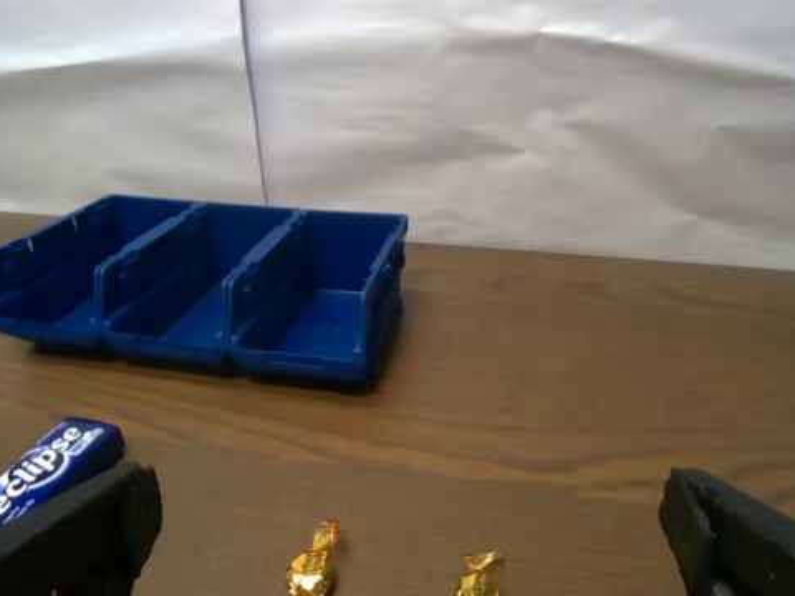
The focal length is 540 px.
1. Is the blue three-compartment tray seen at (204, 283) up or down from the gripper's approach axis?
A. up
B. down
B
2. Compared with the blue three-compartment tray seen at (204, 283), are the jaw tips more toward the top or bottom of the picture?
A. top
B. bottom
B
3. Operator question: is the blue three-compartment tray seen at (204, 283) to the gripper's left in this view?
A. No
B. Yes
B
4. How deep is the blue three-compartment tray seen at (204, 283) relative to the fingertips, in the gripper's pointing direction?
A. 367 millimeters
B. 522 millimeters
A
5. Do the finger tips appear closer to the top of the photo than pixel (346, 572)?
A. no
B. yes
B
